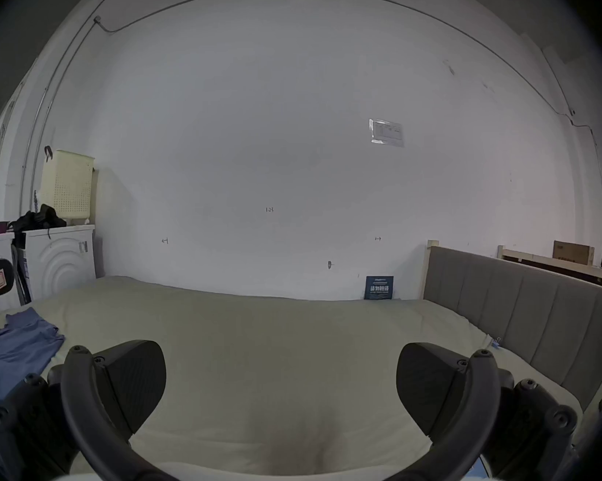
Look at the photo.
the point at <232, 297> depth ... 102.0cm
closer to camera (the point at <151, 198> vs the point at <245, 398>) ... the point at <245, 398>
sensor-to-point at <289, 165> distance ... 107.9cm
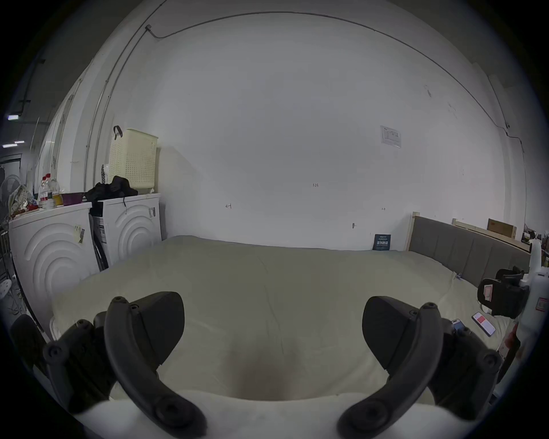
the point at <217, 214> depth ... 123.1cm
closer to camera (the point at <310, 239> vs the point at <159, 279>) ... the point at <159, 279>
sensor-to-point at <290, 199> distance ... 118.3cm
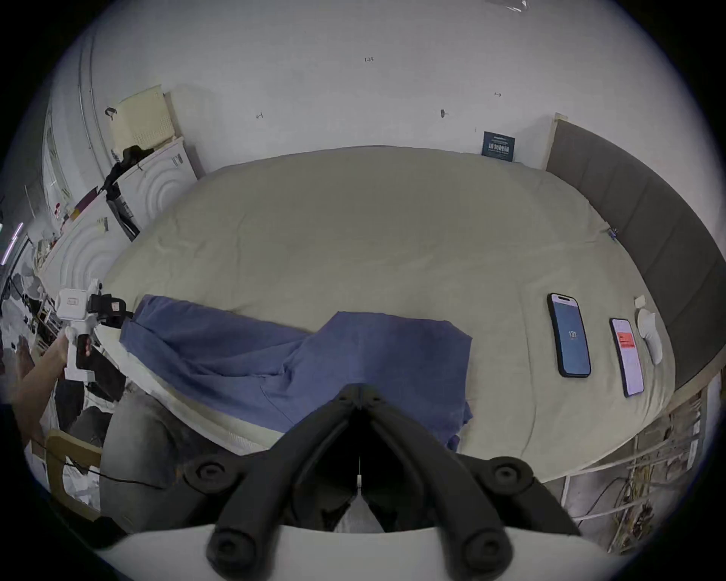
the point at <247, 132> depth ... 94.3cm
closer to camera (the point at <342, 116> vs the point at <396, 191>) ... the point at <396, 191>
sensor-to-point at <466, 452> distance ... 17.7cm
